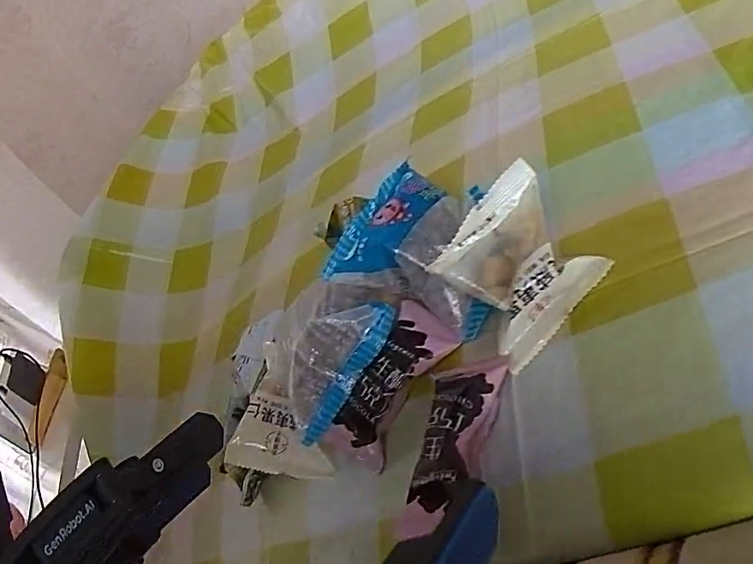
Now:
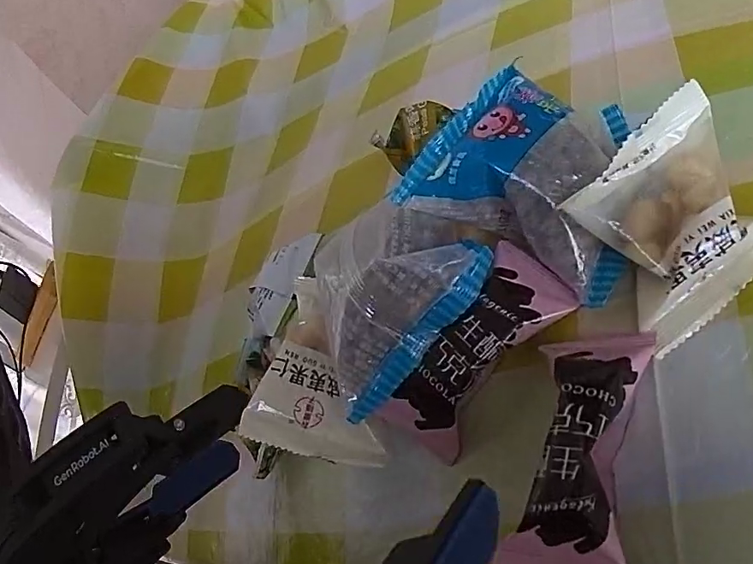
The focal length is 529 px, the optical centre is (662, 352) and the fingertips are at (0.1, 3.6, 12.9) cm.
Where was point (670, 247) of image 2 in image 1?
[510, 288]
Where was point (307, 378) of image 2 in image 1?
[275, 417]
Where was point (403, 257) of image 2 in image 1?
[329, 317]
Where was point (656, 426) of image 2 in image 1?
[513, 426]
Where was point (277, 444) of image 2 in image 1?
[252, 467]
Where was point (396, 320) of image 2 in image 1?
[330, 365]
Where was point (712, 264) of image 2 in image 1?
[541, 296]
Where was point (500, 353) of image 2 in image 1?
[405, 383]
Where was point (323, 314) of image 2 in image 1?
[282, 368]
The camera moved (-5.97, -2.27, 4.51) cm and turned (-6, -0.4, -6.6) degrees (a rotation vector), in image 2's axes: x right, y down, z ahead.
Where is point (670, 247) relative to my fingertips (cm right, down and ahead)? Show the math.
Same point in image 1: (510, 288)
Lens distortion: small
Without the rotation = (510, 288) rotated by (6, 0.4, 6.6) degrees = (523, 214)
Parallax in x = 523 − 670 = -147 px
Pixels from centre = 523 − 662 = -139 px
Depth = (focal length × move right − pixels from centre × move ahead) ÷ parallax = (529 × (-5.97) − (-139) × 4.51) ÷ (-147) = (-3158.13 − (-626.89)) ÷ (-147) = -2531.24 ÷ (-147) = 17.2 cm
Right of the camera = (x − centre x) × depth ÷ focal length = (670 − 662) × 17.2 ÷ 529 = 0.3 cm
Down from the camera = (y − centre y) × depth ÷ focal length = (247 − 352) × 17.2 ÷ 529 = -3.4 cm
Offset = (right, down, depth) − fingertips = (0.3, -3.4, 17.2) − (0.1, 3.6, 12.9) = (0.2, -7.0, 4.3) cm
Between the fingers? no
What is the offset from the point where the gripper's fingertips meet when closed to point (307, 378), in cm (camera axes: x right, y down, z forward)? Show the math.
Same point in image 1: (275, 417)
Lens distortion: large, but it has little effect on this depth
Without the rotation = (275, 417) rotated by (6, 0.4, 6.6) degrees = (280, 317)
Parallax in y = 317 − 378 = -61 px
Pixels from centre = 317 − 352 = -35 px
Depth = (focal length × move down − pixels from centre × move ahead) ÷ parallax = (529 × (-2.27) − (-35) × 4.51) ÷ (-61) = (-1200.83 − (-157.85)) ÷ (-61) = -1042.98 ÷ (-61) = 17.1 cm
Right of the camera ≈ -13.7 cm
Down from the camera ≈ 1.0 cm
Offset = (right, down, depth) − fingertips = (-13.7, 1.0, 17.1) − (0.1, 3.6, 12.9) = (-13.8, -2.6, 4.2) cm
Between the fingers? no
